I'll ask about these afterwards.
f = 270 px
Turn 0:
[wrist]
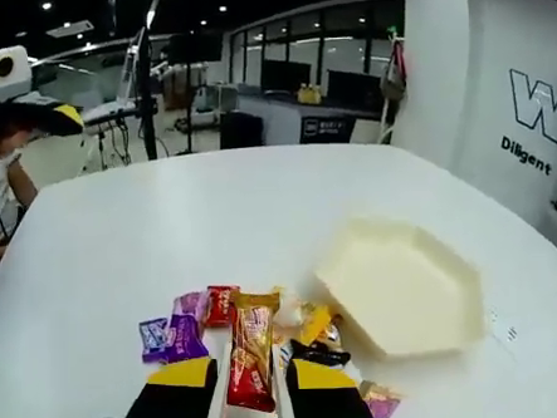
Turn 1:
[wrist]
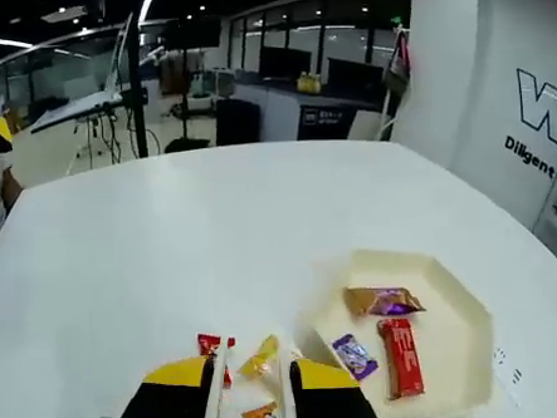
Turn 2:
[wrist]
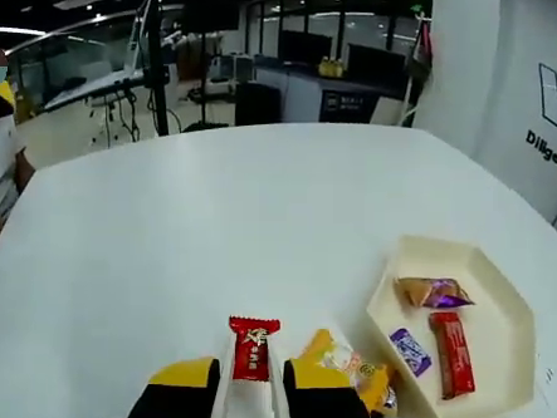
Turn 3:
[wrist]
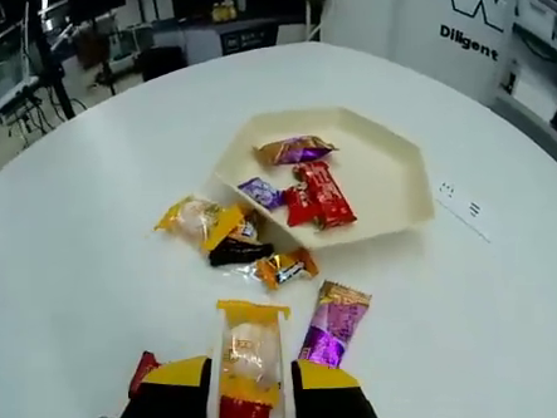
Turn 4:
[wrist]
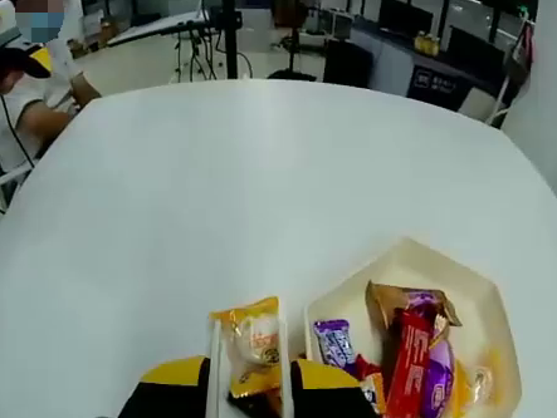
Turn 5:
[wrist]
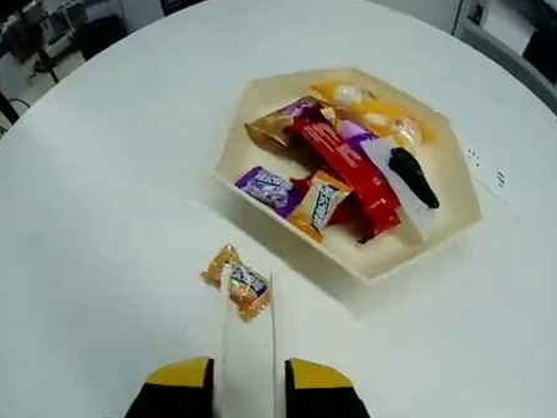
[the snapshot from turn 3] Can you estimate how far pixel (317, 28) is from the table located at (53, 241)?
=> Best guess: 103.5 inches.
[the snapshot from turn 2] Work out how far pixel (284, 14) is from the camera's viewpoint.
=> 166.1 inches from the camera.
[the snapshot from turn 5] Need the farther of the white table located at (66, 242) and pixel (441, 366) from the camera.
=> That's the white table located at (66, 242).
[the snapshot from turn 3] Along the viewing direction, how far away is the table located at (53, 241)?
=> Depth: 8.2 inches.
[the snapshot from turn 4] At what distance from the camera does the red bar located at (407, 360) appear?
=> Roughly 5.4 inches.
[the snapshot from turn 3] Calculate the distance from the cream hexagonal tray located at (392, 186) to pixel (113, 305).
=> Somewhere around 10.9 inches.
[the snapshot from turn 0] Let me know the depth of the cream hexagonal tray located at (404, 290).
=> It's roughly 10.4 inches from the lens.
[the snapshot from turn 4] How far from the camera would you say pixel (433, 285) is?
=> That's 8.1 inches.
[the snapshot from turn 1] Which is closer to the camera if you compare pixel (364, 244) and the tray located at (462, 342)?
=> The tray located at (462, 342) is closest.
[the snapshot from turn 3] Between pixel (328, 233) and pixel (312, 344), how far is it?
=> It's about 3.7 inches.
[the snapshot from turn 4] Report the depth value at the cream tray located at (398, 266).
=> 8.3 inches or so.
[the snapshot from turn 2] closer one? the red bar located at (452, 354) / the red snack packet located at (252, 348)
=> The closer one is the red snack packet.
